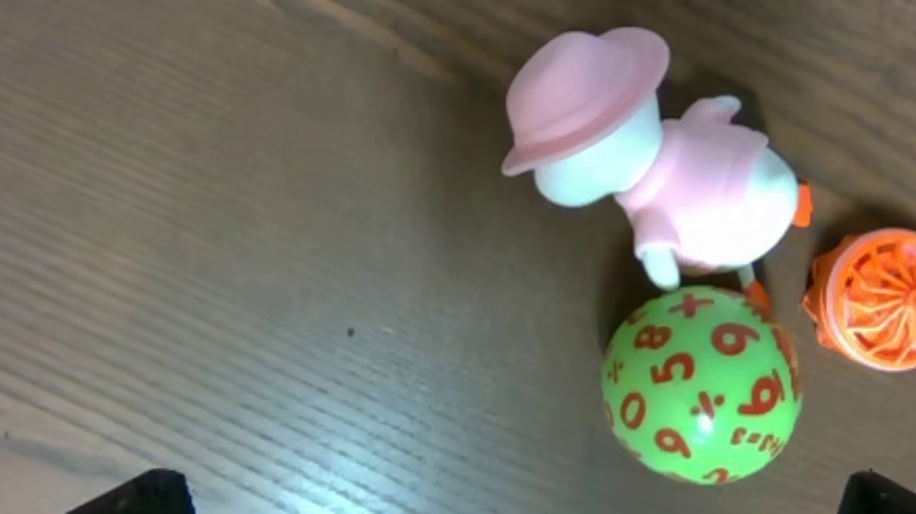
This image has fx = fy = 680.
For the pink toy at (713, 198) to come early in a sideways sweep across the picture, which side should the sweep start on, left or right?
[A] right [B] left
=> [A]
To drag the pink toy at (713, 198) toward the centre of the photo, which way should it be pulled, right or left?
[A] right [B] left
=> [B]
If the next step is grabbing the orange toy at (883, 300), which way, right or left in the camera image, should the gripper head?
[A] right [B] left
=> [A]
